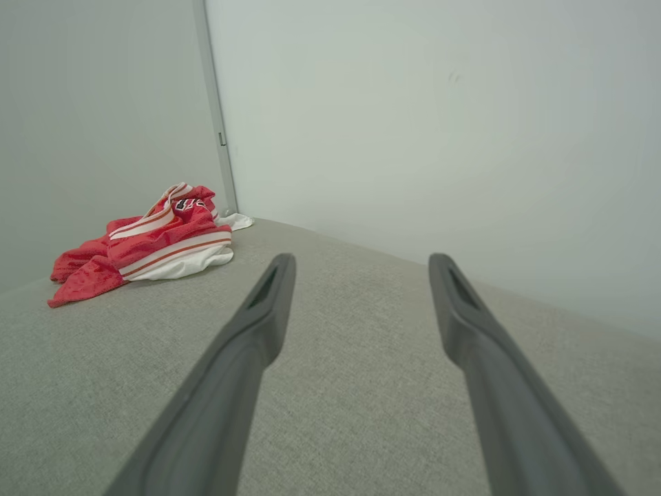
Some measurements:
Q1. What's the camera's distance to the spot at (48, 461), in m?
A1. 0.238 metres

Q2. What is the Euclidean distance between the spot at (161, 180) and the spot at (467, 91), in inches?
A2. 28.9 inches

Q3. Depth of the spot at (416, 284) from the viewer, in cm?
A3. 42.1 centimetres

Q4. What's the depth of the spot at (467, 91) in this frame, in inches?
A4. 20.5 inches

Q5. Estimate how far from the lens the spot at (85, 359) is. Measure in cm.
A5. 32.2 centimetres

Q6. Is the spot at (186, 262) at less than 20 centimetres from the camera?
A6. nope

